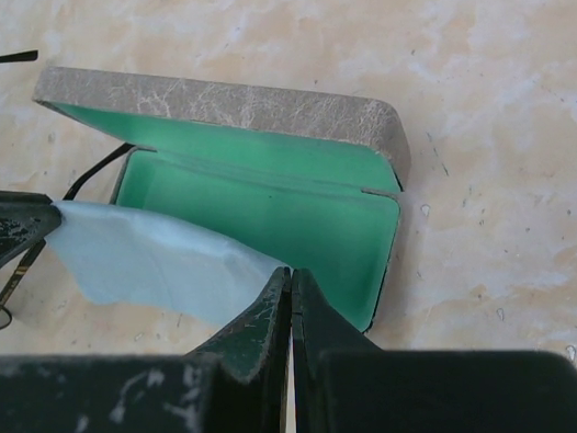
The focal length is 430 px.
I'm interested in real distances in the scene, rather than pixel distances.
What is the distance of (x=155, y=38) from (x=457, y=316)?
0.812ft

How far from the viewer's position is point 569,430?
3.0cm

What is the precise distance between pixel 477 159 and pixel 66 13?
11.99 inches

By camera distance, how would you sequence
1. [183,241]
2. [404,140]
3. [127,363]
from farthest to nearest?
[183,241]
[404,140]
[127,363]

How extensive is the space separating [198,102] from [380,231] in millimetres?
99

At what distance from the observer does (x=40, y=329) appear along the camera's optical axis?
267mm

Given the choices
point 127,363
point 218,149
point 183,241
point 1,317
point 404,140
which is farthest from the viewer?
point 1,317

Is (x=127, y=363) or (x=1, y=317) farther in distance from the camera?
(x=1, y=317)

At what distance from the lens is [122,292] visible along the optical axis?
209 millimetres

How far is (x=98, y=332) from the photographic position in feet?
0.825

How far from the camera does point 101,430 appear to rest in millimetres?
31

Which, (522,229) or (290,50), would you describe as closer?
(522,229)

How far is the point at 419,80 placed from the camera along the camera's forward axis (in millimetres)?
215

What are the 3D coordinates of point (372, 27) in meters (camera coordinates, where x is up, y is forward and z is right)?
(0.102, 0.231, 0.045)

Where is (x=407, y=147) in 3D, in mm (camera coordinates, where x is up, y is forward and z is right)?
(26, 161, 45)

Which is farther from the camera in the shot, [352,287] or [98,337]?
[98,337]

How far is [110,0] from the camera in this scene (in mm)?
306

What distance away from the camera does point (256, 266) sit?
0.161 m

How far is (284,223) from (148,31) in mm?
168

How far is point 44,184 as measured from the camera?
29.1 cm

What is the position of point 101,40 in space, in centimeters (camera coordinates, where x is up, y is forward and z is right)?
(12.2, 30.1, -12.9)

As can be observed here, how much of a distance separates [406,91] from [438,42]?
1.19 inches

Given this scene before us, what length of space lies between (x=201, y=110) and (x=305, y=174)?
0.061m
